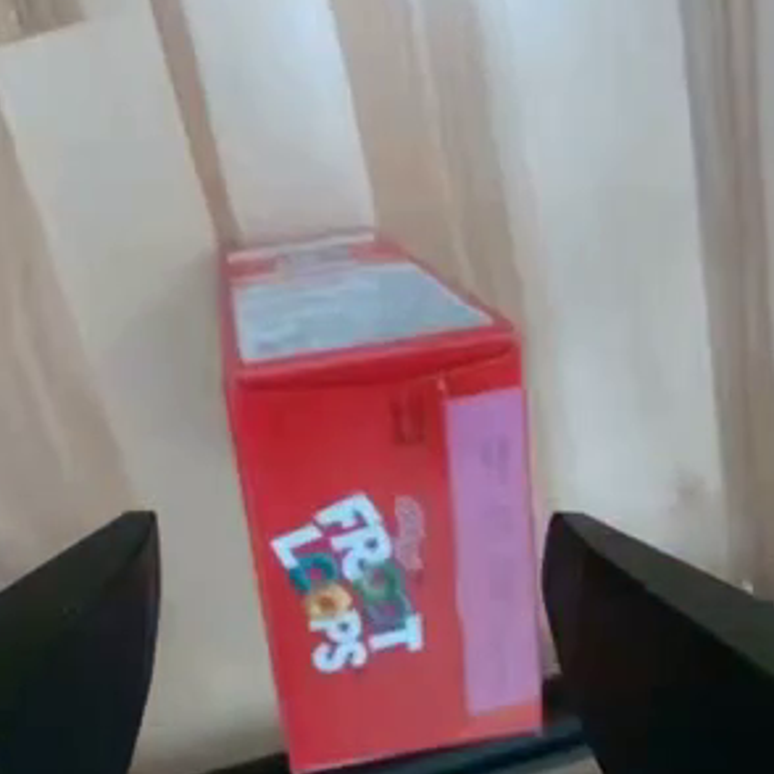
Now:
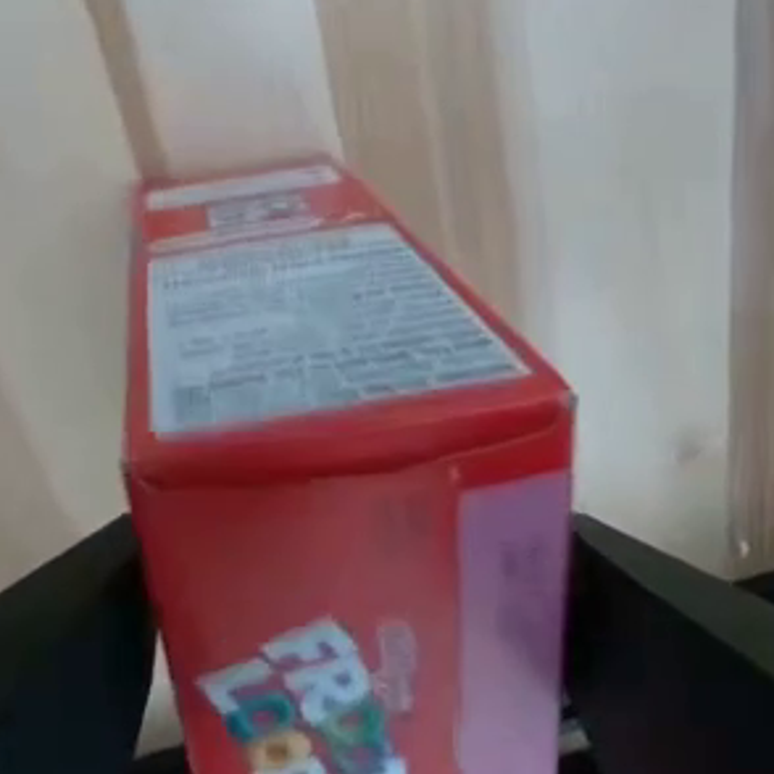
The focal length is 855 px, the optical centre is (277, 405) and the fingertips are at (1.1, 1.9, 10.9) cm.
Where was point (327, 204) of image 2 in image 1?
[365, 252]
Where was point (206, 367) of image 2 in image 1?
[277, 334]
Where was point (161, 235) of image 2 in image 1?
[240, 275]
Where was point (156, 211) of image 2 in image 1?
[235, 263]
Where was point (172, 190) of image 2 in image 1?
[247, 251]
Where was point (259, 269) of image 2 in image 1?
[314, 286]
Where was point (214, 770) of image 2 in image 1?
[280, 617]
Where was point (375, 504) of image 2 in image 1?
[388, 407]
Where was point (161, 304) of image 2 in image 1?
[243, 306]
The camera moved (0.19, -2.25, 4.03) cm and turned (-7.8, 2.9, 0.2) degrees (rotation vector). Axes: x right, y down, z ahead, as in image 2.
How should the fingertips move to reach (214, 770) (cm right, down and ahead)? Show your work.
Same point in image 1: (280, 617)
Lens distortion: small
Without the rotation = (280, 617) rotated by (7.8, -2.9, -0.2) degrees = (238, 497)
Parallax in y = 497 - 770 = -273 px
Pixels from centre = 497 - 405 = 92 px
Depth = (focal length * move down - pixels from centre * move ahead) / parallax = (855 * (-2.25) - 92 * 4.03) / (-273) = (-1923.75 - 370.76) / (-273) = -2294.51 / (-273) = 8.4 cm
Right of the camera = (x - centre x) * depth / focal length = (214 - 277) * 8.4 / 855 = -0.6 cm
Down from the camera = (y - centre y) * depth / focal length = (770 - 405) * 8.4 / 855 = 3.6 cm
Offset = (right, down, depth) - fingertips = (-0.6, 3.6, 8.4) - (1.1, 1.9, 10.9) = (-1.7, 1.7, -2.5) cm
Between the fingers? maybe
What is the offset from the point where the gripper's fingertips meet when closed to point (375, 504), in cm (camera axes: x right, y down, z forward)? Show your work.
Same point in image 1: (388, 407)
Lens distortion: small
Without the rotation = (388, 407) rotated by (7.8, -2.9, -0.2) degrees = (345, 290)
Parallax in y = 290 - 504 = -214 px
Pixels from centre = 290 - 405 = -115 px
Depth = (focal length * move down - pixels from centre * move ahead) / parallax = (855 * (-2.25) - (-115) * 4.03) / (-214) = (-1923.75 - (-463.45)) / (-214) = -1460.3 / (-214) = 6.8 cm
Right of the camera = (x - centre x) * depth / focal length = (375 - 277) * 6.8 / 855 = 0.8 cm
Down from the camera = (y - centre y) * depth / focal length = (504 - 405) * 6.8 / 855 = 0.8 cm
Offset = (right, down, depth) - fingertips = (0.8, 0.8, 6.8) - (1.1, 1.9, 10.9) = (-0.3, -1.1, -4.1) cm
Between the fingers? no
